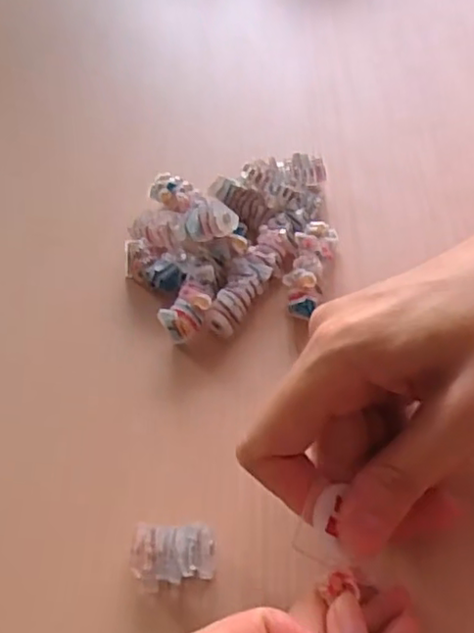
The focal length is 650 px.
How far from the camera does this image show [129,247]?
0.297 meters

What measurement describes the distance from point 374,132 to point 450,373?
0.224 metres

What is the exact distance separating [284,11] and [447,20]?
117mm

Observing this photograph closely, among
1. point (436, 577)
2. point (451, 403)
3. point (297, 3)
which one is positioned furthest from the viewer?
point (297, 3)

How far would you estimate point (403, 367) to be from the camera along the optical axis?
0.196m

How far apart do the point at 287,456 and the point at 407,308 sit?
0.194 ft

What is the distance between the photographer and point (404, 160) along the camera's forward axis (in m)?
0.358

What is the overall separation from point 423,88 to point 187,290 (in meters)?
0.228

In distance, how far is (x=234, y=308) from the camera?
0.275 m

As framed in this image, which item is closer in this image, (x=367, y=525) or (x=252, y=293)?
(x=367, y=525)

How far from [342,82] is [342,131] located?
0.048 meters

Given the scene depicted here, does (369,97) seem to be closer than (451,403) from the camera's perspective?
No

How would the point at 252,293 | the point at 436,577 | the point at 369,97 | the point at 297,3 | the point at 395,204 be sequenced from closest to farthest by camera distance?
1. the point at 436,577
2. the point at 252,293
3. the point at 395,204
4. the point at 369,97
5. the point at 297,3

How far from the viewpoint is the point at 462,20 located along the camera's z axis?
0.436 metres

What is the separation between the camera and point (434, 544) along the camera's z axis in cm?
22.2

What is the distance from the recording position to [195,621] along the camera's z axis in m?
0.216

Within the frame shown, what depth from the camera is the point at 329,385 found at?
20.1cm

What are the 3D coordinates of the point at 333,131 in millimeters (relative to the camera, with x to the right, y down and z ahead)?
(58, -110, 380)

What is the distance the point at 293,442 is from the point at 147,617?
0.077m

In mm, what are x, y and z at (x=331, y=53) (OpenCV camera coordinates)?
(64, -178, 427)

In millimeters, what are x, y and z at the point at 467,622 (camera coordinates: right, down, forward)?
(73, 97, 209)

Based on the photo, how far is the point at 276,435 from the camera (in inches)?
8.03

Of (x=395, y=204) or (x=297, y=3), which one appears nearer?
(x=395, y=204)
